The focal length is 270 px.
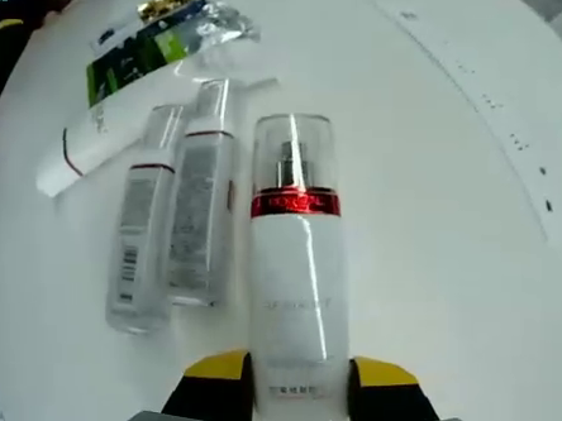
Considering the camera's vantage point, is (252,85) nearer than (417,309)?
No

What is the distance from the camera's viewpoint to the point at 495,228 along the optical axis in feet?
0.442

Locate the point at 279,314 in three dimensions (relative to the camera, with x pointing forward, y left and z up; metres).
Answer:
(0.090, 0.001, -0.037)

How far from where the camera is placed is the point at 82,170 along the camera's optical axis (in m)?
0.145

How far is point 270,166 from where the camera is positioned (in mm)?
109

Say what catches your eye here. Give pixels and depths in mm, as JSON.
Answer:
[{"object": "soft white tube", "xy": [94, 144], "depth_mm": 139}, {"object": "tall white bottle", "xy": [294, 297], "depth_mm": 91}, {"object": "round white tabletop", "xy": [489, 234], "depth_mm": 134}, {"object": "green foil pouch", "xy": [139, 52], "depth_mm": 194}]

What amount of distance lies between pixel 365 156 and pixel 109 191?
167 millimetres

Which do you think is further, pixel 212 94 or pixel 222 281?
pixel 212 94

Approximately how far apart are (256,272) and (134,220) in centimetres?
6.7

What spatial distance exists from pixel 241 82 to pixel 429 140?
13.4 centimetres

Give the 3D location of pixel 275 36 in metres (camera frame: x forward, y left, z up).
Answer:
(0.191, 0.008, 0.148)

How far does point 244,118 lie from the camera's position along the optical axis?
0.537 ft

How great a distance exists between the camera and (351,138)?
0.513ft

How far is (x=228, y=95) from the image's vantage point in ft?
0.465

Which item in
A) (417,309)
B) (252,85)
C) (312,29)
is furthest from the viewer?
(312,29)

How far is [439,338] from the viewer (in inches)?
4.63

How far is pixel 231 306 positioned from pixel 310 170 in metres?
0.079

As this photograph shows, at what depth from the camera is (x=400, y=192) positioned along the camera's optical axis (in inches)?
5.68
